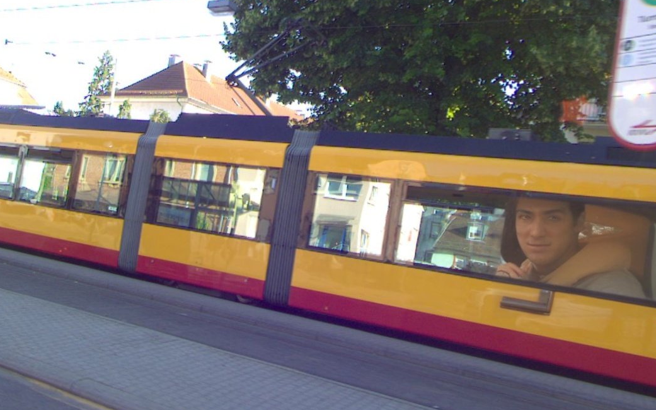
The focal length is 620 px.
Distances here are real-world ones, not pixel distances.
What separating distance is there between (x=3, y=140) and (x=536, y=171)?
11659 mm

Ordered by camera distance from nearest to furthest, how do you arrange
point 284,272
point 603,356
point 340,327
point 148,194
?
point 603,356
point 340,327
point 284,272
point 148,194

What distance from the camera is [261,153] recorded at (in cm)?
1121

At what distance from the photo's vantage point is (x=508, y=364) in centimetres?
1016

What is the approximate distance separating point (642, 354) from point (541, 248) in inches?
68.9

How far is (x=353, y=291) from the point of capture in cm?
1028

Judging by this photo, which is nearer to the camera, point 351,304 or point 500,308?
point 500,308

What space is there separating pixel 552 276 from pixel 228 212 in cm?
752

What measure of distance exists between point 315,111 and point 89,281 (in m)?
8.52

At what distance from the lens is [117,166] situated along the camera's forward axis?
50.8 feet

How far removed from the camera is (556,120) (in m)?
14.9

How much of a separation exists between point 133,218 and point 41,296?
3.69m

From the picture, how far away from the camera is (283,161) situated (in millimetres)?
11063

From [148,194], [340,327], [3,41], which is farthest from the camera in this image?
[3,41]

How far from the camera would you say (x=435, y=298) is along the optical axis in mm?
9797

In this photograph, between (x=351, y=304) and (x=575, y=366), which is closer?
(x=575, y=366)

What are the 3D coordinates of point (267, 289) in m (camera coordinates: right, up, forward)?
(-1.08, -1.42, 10.89)

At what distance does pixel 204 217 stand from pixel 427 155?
6.08m

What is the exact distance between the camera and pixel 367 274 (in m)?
10.2

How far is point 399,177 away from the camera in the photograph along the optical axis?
1023 cm

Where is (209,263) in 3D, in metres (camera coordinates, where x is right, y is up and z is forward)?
(-2.22, -1.04, 11.37)

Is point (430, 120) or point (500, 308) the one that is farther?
point (430, 120)

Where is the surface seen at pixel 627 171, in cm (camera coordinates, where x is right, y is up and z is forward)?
(396, 43, 909)
